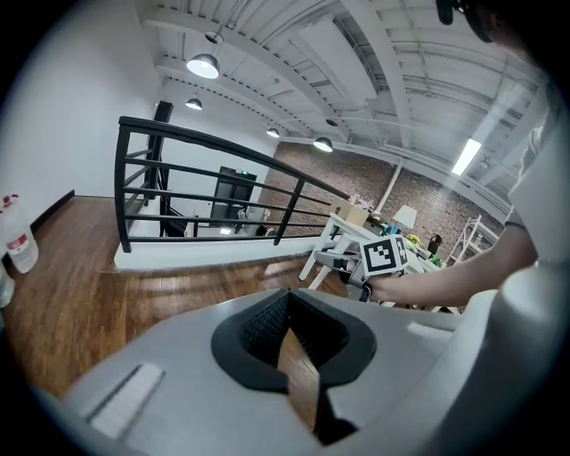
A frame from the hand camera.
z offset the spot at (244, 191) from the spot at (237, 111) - 8 ft
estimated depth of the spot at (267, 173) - 22 ft
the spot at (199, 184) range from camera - 16 ft
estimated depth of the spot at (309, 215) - 16 ft
